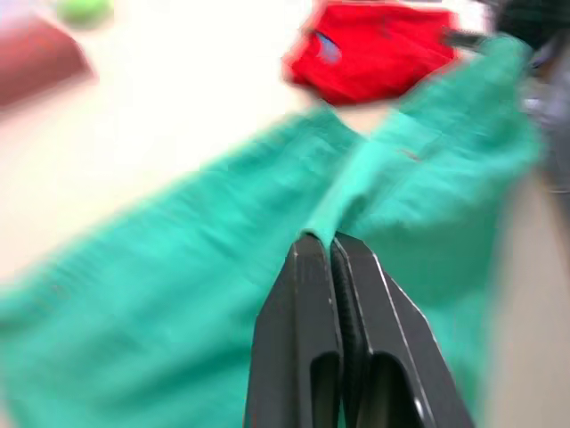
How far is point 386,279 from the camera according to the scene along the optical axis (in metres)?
0.07

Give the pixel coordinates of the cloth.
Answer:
[374,169]

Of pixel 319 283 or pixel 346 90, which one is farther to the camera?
pixel 346 90

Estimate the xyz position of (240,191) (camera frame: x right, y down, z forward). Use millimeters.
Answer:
(-38, -18, 297)

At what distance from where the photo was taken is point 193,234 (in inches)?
10.56

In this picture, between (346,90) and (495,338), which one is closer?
(495,338)

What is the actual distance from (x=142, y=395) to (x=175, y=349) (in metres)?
0.03

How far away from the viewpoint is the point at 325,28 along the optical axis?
440mm

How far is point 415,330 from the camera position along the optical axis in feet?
0.20

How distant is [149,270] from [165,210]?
0.189 ft

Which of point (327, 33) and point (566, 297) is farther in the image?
point (327, 33)

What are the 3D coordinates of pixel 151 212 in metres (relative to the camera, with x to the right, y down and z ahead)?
(-0.110, 0.000, 0.288)

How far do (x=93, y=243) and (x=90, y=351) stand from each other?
0.09 m

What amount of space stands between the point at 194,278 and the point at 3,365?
130mm

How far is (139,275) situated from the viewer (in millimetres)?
248

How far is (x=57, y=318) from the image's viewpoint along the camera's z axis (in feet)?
0.77

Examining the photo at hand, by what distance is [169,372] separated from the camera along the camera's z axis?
8.01 inches

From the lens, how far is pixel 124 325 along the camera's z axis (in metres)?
0.23
